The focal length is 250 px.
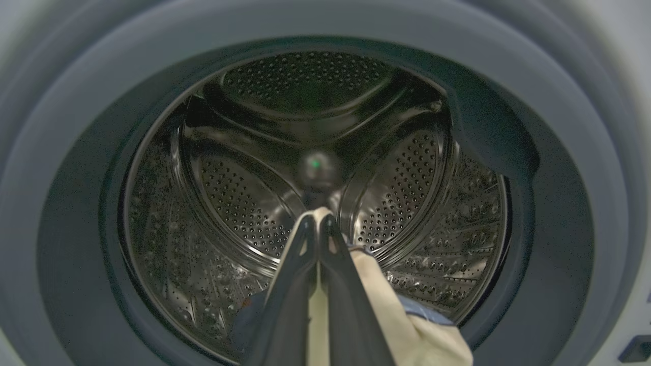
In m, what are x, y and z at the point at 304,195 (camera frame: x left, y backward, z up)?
(0.036, -0.440, -0.034)

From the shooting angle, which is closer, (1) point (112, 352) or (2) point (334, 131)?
(1) point (112, 352)

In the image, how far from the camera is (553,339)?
5.51 inches

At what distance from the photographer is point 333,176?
1.409 ft

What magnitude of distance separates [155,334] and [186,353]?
37mm

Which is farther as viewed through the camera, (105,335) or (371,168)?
(371,168)

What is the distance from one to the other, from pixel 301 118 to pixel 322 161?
0.265 ft

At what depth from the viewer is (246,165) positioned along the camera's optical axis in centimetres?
42.1

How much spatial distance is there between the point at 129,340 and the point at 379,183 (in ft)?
1.248

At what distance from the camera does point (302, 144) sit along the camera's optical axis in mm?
407

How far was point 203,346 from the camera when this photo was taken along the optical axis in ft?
0.767

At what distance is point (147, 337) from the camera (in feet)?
0.607

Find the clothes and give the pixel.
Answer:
[412,330]

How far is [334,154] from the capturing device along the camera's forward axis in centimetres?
41.7

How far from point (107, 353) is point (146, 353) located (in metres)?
0.039

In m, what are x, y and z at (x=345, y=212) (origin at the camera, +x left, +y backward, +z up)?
(-0.036, -0.456, -0.066)

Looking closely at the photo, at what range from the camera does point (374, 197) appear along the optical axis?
1.504 ft

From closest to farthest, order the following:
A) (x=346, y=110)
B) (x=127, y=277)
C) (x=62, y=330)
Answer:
(x=62, y=330)
(x=127, y=277)
(x=346, y=110)
